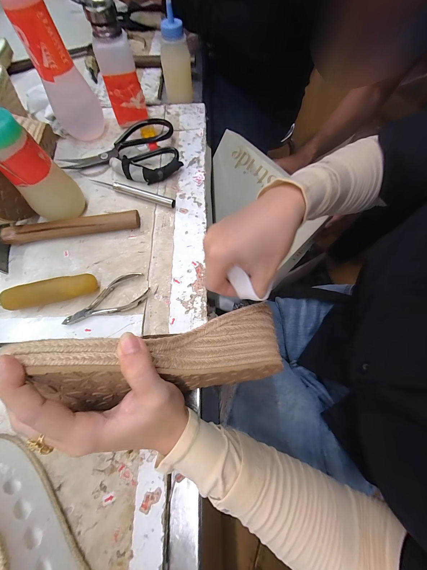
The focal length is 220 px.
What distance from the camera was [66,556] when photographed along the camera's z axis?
176 mm

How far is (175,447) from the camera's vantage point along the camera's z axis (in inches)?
7.09

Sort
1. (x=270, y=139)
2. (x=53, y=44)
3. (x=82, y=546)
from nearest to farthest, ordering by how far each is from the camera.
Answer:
(x=82, y=546) → (x=53, y=44) → (x=270, y=139)

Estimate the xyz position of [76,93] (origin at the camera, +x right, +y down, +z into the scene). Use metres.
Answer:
(-0.202, -0.282, 0.330)

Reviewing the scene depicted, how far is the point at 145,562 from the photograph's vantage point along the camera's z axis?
0.183 metres

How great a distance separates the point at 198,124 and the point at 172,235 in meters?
0.235

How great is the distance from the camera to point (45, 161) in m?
0.259

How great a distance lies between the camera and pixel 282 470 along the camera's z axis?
204 mm

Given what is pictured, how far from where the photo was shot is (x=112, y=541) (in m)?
0.189

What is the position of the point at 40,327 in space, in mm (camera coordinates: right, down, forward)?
(-205, 50, 265)

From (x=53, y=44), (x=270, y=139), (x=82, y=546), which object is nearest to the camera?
(x=82, y=546)

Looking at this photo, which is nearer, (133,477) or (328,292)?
(133,477)

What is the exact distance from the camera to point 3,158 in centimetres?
23.2

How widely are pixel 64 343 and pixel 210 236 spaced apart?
145mm

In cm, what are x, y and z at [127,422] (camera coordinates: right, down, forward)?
(-6.1, 9.8, 16.0)

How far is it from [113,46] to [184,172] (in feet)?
0.593

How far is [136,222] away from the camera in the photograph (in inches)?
12.03

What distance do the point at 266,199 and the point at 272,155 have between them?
0.896 m

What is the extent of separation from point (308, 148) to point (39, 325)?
649 mm

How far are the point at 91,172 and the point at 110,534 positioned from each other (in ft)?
1.435

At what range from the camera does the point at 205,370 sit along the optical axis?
204 millimetres

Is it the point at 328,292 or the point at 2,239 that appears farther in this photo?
the point at 328,292

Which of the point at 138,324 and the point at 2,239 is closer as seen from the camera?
the point at 138,324
